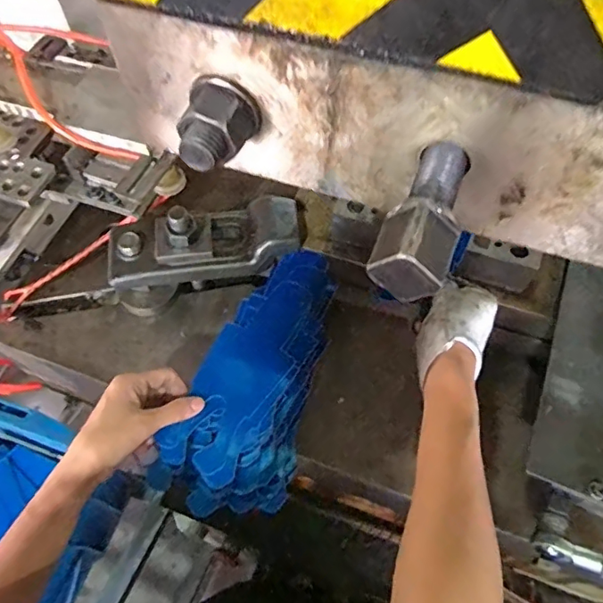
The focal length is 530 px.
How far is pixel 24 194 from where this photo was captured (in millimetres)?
540

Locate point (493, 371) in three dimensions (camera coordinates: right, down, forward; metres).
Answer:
(0.202, 0.073, 0.557)

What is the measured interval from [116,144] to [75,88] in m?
0.078

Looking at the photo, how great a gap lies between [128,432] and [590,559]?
36.4 cm

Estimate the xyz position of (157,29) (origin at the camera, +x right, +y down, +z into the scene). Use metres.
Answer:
(-0.076, -0.143, 0.280)

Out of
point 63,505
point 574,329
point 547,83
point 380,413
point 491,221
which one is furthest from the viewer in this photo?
point 380,413

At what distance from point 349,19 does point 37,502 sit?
0.384m

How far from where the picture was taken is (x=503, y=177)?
0.279 meters

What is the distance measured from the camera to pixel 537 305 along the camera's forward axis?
20.13 inches

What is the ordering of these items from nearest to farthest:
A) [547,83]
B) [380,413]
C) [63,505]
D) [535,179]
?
[547,83] → [535,179] → [63,505] → [380,413]

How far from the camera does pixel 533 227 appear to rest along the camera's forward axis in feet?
0.993

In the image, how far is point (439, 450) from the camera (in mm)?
357

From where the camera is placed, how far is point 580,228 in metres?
0.292

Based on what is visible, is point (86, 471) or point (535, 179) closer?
point (535, 179)

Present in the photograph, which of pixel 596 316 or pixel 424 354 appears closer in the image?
pixel 424 354

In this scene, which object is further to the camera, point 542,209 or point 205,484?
point 205,484

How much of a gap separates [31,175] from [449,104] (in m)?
0.457

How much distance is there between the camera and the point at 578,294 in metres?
0.499

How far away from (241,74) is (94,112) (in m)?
0.251

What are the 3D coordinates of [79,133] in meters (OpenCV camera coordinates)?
(-0.197, -0.150, 0.473)

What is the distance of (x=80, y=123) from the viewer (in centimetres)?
47.1

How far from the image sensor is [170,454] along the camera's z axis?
0.446 metres

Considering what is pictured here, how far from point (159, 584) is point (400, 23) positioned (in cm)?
126.6
